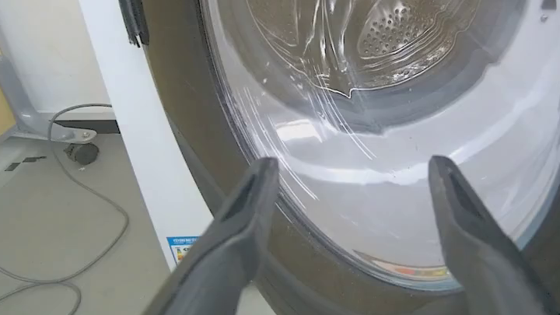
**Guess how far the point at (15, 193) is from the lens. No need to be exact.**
I'd say 99 cm.

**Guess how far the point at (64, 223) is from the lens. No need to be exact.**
I'd say 88 cm.

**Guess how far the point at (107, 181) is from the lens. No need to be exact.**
I'd say 99 cm.

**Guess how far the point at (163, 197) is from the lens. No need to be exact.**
I'd say 56 cm.

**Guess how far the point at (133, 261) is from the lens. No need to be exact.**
I'd say 77 cm.

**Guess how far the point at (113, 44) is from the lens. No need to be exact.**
I'd say 44 cm.

